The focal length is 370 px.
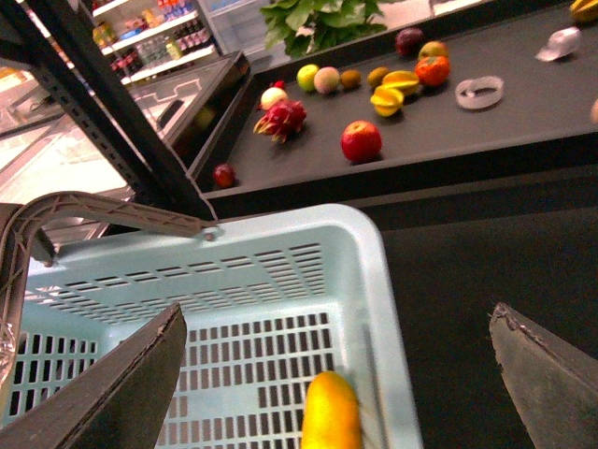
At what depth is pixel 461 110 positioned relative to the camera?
886 mm

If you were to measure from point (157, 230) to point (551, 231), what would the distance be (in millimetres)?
581

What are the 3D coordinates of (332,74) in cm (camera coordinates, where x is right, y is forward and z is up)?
(10.4, 117.0, 48.7)

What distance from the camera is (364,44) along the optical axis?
1255 mm

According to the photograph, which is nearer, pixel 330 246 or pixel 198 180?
pixel 330 246

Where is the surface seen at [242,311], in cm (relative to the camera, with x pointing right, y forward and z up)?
(-6.8, 44.5, -9.8)

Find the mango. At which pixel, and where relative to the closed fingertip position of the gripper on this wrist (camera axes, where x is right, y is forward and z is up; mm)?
(332, 412), offset (21, 225, -138)

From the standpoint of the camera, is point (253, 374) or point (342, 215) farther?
point (253, 374)

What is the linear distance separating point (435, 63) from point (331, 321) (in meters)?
0.837

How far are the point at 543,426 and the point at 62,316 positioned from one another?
456mm

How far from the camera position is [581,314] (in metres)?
0.482

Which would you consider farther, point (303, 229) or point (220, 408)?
point (220, 408)

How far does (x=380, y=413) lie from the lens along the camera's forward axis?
8.41 inches

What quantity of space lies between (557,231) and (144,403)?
656 millimetres

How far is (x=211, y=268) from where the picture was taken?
330 millimetres

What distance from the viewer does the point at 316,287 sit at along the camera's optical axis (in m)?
0.396

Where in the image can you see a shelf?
[523,140]

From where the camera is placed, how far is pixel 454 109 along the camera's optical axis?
0.896 meters

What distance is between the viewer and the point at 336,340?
1.347ft
